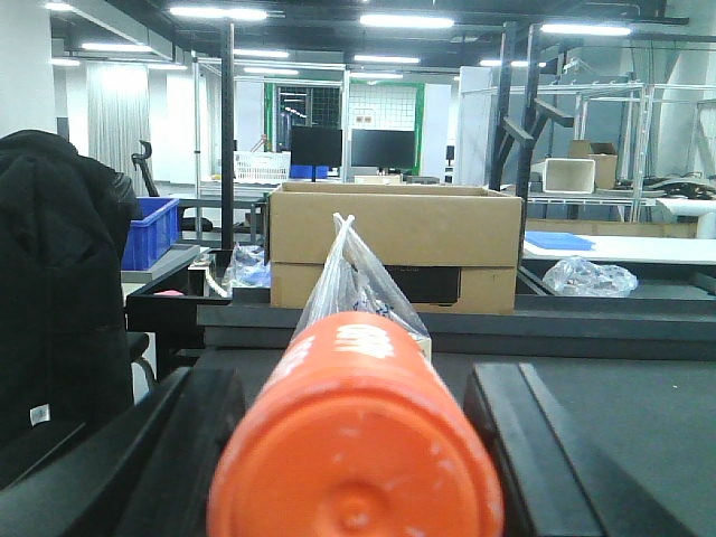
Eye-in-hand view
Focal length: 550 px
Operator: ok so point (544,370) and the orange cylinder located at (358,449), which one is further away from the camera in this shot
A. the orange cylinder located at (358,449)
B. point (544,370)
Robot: B
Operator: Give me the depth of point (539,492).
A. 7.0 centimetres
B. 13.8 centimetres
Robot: A
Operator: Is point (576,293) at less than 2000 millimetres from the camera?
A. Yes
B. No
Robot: A
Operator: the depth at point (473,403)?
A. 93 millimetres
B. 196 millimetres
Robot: A
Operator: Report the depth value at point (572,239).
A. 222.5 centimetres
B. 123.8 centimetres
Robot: A
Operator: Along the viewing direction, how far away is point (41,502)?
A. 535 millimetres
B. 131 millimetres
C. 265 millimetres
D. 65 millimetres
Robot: D
